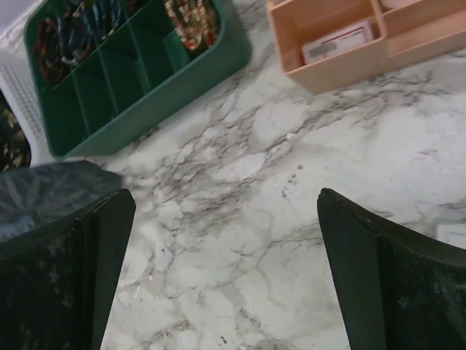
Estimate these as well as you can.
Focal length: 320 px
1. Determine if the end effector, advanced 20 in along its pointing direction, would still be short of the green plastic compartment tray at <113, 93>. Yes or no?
no
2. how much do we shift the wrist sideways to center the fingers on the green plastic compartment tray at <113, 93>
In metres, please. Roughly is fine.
left by 0.15 m
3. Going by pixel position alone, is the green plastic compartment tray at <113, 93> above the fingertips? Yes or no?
yes
